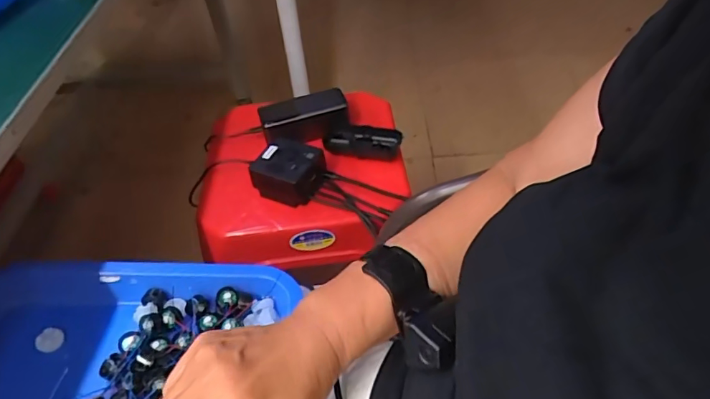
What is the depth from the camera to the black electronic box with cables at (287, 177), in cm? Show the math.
Edge pixels: (248, 169), (326, 169)
Physical size across the view ≈ 10.3 cm
Size in pixels = 326 - 248 = 78 px
Focal length ≈ 490 px
Distance from the camera = focal length * physical size / size in pixels = 490 * 10.3 / 78 = 64.7 cm
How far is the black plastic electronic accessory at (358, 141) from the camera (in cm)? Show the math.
Edge pixels: (323, 138), (400, 148)
Physical size across the view ≈ 10.9 cm
Size in pixels = sqrt((400 - 323)^2 + (148 - 138)^2) = 78 px
Distance from the camera = focal length * physical size / size in pixels = 490 * 10.9 / 78 = 68.5 cm
